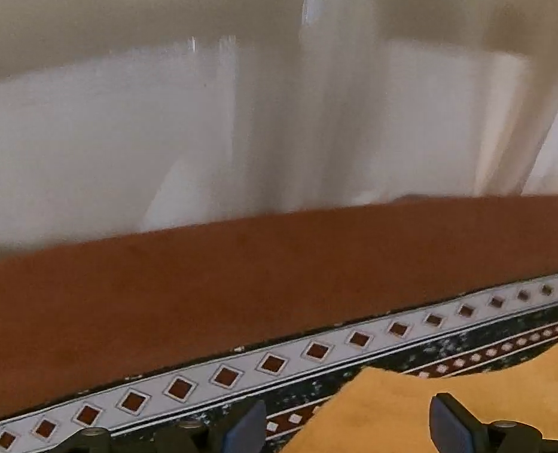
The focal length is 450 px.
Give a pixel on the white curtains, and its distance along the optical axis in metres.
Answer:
[273,72], 0.227 metres

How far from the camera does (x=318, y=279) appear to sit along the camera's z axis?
245 millimetres

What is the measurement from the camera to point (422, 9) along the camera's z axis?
220 millimetres

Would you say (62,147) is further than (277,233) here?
No

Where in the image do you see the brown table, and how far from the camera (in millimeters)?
(153, 299), 229 millimeters

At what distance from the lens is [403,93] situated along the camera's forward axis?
258mm

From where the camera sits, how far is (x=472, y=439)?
85 mm

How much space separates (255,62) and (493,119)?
0.179 meters

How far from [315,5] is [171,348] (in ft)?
0.595

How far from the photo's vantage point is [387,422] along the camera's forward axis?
16.7 cm

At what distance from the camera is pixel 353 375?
0.644 ft

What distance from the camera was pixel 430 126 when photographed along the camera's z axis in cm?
28.3

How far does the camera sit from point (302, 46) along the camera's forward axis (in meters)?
0.220

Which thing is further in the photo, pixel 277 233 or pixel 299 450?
pixel 277 233

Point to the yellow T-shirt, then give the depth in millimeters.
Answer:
(392, 435), 163 millimeters

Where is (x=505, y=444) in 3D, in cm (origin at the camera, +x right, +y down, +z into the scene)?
(4.7, 4.5, 7.7)

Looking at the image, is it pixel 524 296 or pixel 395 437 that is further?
pixel 524 296

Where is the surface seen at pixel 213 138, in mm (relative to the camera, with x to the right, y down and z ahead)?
(-37, -49, 246)

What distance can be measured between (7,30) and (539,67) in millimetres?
316

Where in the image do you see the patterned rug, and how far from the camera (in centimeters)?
(189, 400), 18.3 centimeters

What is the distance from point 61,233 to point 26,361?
0.287 feet
